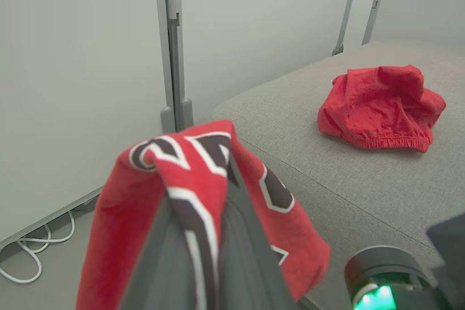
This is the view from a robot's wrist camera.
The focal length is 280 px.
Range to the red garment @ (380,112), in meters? 0.428 meters
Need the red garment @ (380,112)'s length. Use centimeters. 18.3 centimeters
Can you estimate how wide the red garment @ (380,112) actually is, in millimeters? 123 millimeters
